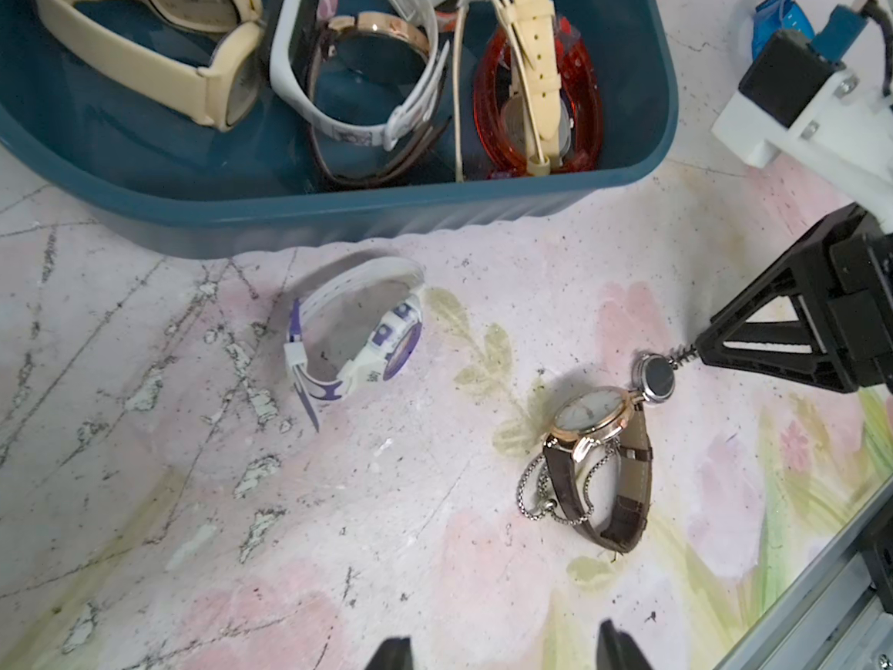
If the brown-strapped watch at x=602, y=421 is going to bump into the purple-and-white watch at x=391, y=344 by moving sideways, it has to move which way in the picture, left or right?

Left

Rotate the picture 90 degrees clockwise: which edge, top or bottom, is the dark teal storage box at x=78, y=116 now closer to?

Top

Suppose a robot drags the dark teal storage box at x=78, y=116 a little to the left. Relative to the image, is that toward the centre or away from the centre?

Away from the centre

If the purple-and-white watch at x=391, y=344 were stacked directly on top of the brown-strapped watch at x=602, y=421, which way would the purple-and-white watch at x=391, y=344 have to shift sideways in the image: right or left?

Right

